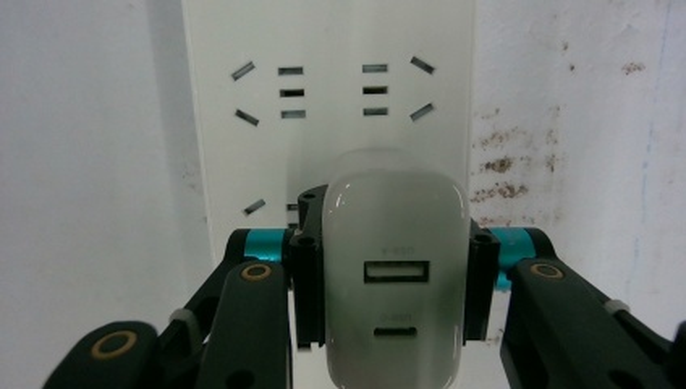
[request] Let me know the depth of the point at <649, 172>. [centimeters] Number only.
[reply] 14.1
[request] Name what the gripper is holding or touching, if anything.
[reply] It is holding a white USB charger.
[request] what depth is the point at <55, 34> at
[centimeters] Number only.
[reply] 13.0
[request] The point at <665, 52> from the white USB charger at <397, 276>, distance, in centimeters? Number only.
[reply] 14.1
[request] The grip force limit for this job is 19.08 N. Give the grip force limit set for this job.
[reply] 19.08 N
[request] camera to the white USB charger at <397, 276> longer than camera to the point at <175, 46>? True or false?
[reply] False.
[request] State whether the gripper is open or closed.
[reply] The gripper is closed around an object.
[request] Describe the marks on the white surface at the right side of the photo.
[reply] Brown speckled stains
